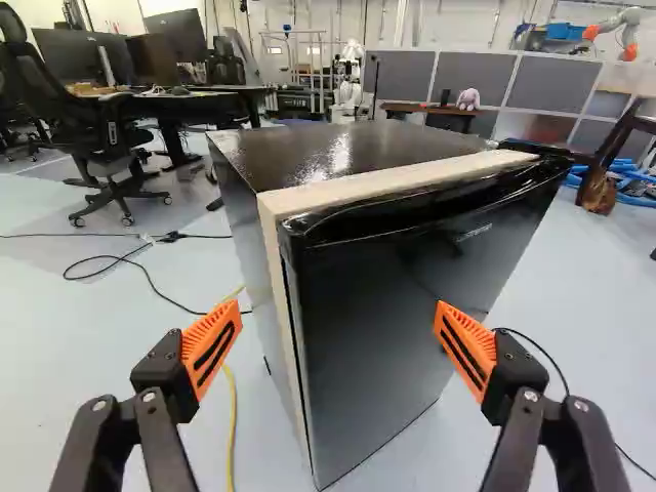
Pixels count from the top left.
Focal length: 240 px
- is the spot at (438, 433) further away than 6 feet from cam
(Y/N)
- N
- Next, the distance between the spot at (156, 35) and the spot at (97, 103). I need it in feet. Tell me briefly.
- It's about 2.8 feet.
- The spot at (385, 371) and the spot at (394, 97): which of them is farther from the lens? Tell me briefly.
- The spot at (394, 97), I'd say.
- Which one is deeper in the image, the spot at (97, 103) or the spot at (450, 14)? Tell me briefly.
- The spot at (450, 14), by depth.
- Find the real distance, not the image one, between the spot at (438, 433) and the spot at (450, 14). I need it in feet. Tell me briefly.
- Estimated: 28.3 feet.
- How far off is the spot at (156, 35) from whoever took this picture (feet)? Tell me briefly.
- It's 5.6 feet away.
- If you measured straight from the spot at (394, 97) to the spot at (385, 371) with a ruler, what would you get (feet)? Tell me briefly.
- It's about 11.4 feet.
